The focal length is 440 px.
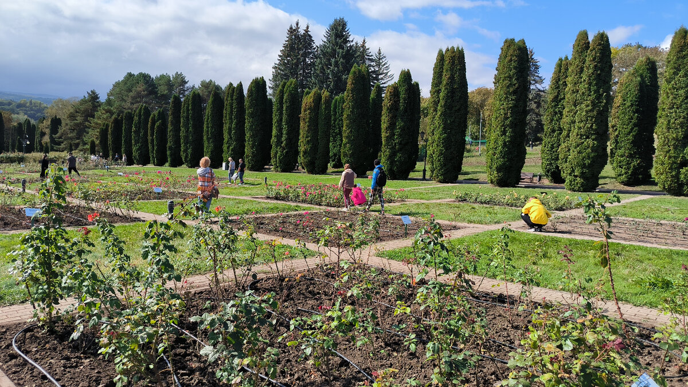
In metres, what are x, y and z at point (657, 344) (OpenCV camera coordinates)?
(2.40, 1.16, 3.40)

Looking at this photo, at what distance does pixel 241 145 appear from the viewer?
31641mm

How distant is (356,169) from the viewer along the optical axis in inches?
1033

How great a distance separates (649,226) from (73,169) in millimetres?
25332

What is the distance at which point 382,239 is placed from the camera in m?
8.16

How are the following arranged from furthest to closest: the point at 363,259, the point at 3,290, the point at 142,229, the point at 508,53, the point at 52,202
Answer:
the point at 508,53 > the point at 142,229 > the point at 363,259 > the point at 3,290 > the point at 52,202

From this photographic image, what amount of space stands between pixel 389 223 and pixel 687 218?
222 inches

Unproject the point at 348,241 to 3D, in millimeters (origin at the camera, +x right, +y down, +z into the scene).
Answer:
(52, 507, 4734)

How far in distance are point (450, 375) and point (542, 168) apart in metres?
21.7

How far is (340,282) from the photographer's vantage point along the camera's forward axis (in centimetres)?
369

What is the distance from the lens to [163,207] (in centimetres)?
1188

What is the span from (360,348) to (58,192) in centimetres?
304

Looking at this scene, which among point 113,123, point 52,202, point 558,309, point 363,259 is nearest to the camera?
point 558,309

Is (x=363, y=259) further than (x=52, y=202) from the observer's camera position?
Yes

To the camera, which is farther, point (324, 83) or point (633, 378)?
point (324, 83)

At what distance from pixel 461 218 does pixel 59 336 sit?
8.60 m

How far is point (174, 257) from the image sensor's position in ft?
18.5

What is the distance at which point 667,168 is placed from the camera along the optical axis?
1633 centimetres

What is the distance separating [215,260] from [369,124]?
75.9 feet

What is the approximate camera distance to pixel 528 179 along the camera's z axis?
23391mm

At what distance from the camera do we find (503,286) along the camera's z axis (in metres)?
5.46

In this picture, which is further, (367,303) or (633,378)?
(367,303)

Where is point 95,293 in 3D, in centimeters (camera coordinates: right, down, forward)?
(-163, 66, 292)
